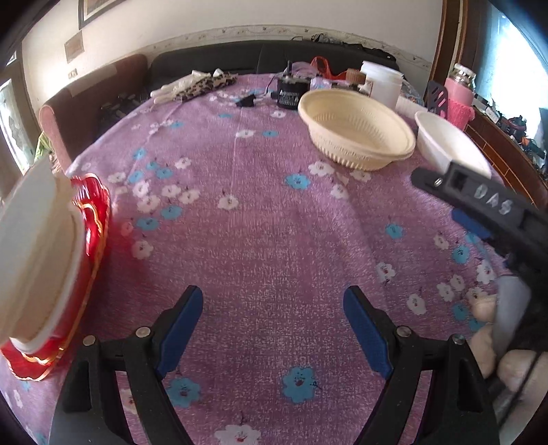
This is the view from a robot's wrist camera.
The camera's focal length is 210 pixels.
Could you tell me how far apart the purple floral worktop at [274, 240] and the dark sofa at [223, 61] really are, in inches?
56.4 inches
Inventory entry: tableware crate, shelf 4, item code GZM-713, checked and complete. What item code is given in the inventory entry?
GZM-713
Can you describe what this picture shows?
A black gripper reaches over a table with a purple floral cover, with cream bowls at the far side, a red-rimmed item at the left, another dark gripper-like device at the right, and a dark sofa behind.
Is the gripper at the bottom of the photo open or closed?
The gripper is open.
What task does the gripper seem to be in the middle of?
Possibly sorting or stacking bowls
